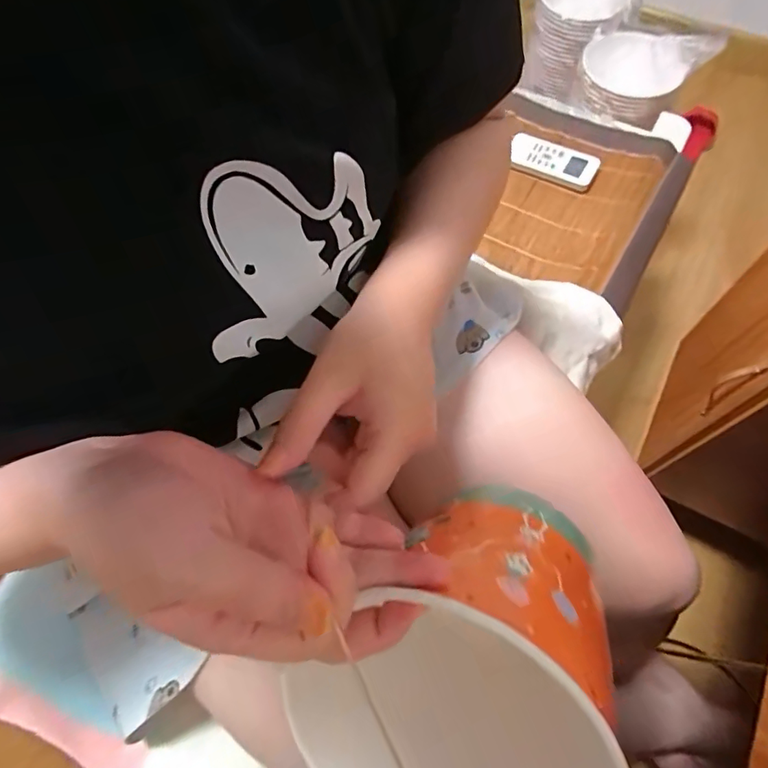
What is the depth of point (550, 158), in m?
0.683
